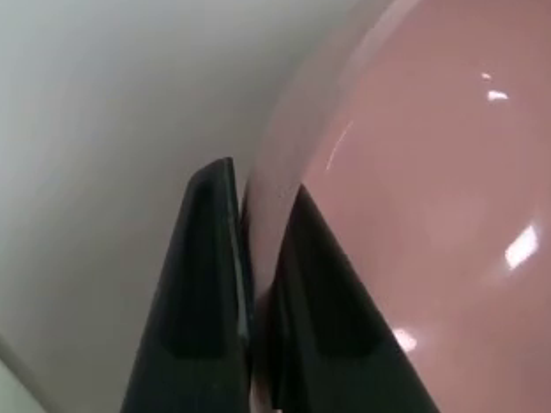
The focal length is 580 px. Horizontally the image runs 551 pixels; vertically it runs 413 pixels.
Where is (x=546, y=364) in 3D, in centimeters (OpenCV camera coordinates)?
(7.1, 4.2, 16.3)

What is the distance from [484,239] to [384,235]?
0.03 meters

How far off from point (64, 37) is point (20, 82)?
0.077ft

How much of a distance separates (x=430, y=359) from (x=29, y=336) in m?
0.11

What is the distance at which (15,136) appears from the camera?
0.580 feet

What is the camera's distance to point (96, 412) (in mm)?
159

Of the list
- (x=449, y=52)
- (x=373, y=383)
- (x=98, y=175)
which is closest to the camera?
(x=373, y=383)

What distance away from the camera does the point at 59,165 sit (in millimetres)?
179

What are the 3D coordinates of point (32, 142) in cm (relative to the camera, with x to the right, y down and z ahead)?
(-7.9, -2.1, 17.8)

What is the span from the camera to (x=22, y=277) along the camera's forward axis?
0.536ft

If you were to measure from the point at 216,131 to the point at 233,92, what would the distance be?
18mm

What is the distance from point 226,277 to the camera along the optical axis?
85 mm

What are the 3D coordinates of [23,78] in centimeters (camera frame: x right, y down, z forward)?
(-8.5, -4.3, 18.5)

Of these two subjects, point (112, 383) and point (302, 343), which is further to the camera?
point (112, 383)

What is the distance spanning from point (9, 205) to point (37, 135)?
0.085 ft

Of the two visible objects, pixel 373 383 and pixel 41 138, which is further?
pixel 41 138

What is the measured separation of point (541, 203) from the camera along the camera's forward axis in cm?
16.5

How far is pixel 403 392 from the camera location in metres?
0.07

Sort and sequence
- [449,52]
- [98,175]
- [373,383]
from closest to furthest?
[373,383], [449,52], [98,175]

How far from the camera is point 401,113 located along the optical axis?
146 mm

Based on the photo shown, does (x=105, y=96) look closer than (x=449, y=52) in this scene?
No

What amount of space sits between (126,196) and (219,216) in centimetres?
9.4

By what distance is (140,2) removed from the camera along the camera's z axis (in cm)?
21.0
